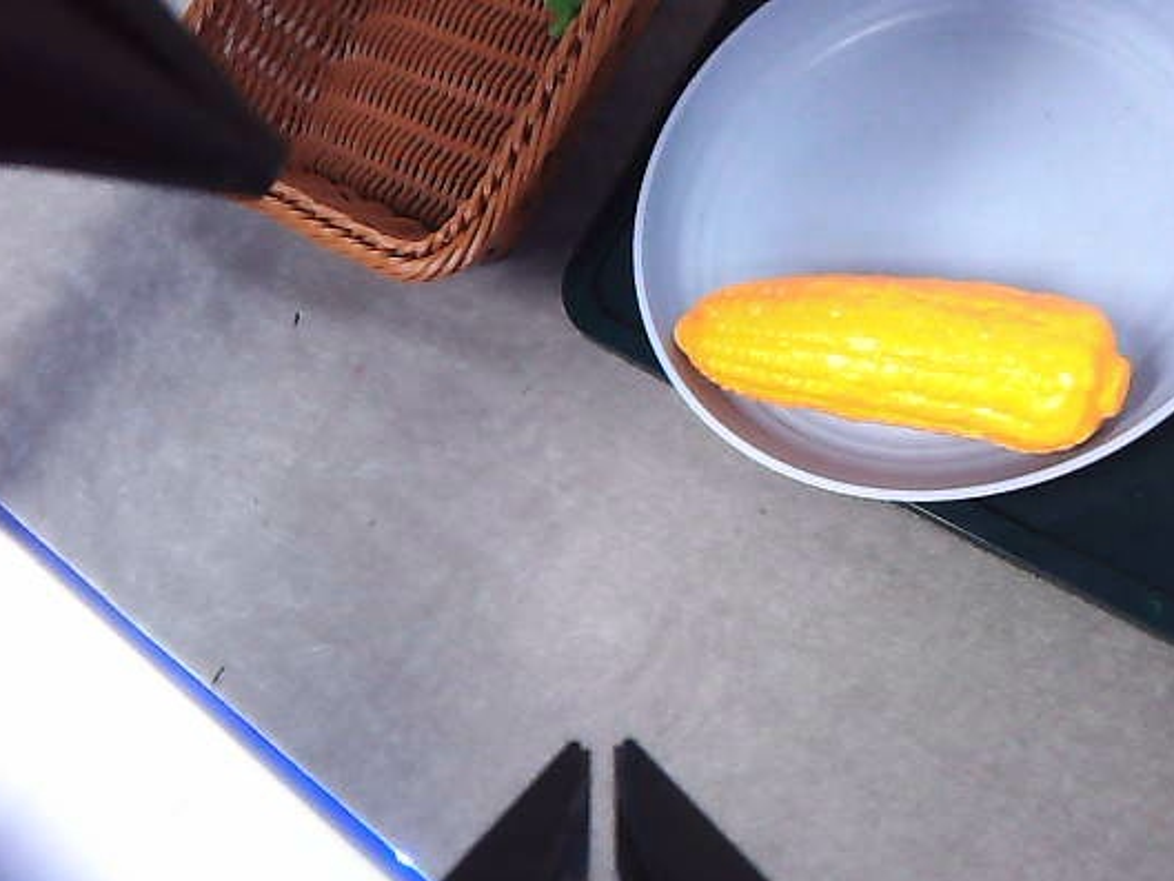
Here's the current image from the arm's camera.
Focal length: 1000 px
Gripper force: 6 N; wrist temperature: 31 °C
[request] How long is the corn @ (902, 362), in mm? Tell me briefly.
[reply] Tip to tip, the corn @ (902, 362) measures about 132 mm.
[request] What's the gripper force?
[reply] The gripper force is 6 N.
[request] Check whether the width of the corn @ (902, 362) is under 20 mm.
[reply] no
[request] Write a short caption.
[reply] Toy corn beside a woven basket
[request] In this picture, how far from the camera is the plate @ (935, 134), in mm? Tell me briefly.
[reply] Measured from the camera, the plate @ (935, 134) is 349 mm away.
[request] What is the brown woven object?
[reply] A wicker-style basket
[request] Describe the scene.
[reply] A yellow ear of corn, probably a toy, lies in a pale round dish that rests on a dark green or black surface. A brown woven basket sits nearby on the grey tabletop, with a bit of something green at its edge. Dark gripper tips show at the bottom, and a blue-edged border runs along the lower left.
